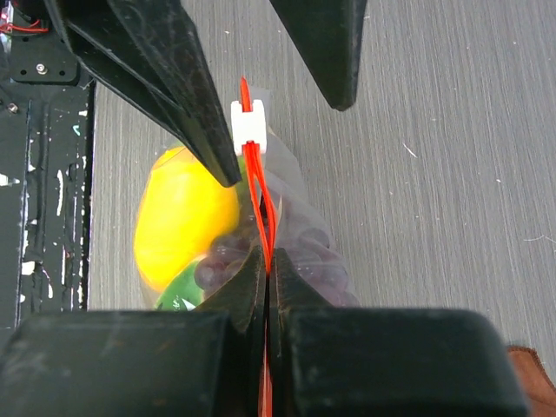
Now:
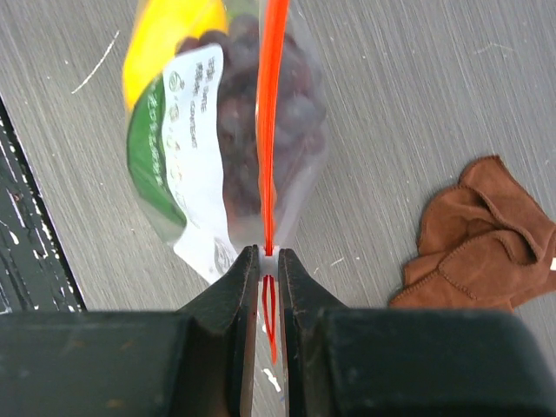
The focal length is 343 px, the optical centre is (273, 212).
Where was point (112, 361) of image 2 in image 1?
on the gripper
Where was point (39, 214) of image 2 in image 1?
[80, 276]
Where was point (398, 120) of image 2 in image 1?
[437, 284]
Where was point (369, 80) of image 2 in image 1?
[417, 239]
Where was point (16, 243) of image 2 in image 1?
[50, 297]
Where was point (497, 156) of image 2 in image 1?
[534, 351]
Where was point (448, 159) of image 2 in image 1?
hidden
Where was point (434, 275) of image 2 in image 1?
out of view
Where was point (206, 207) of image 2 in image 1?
hidden
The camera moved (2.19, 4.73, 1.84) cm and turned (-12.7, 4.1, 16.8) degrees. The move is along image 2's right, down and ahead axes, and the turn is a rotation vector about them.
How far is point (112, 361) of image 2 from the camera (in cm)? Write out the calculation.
Same point in image 1: it moves with the camera, so can't triangulate
Depth by eye ≈ 3.1 cm
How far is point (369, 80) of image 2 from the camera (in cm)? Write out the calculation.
Same point in image 1: (417, 239)
Lens distortion: small
Without the rotation = (417, 239) rotated by (12.7, -4.1, -16.8) degrees = (382, 125)
Parallax in y = 125 − 80 = 45 px
Pixels from centre = 125 − 212 = -87 px
Depth = (focal length × move down − pixels from centre × move ahead) ÷ parallax = (343 × 4.73 − (-87) × 1.84) ÷ 45 = (1622.39 − (-160.08)) ÷ 45 = 1782.47 ÷ 45 = 39.6 cm
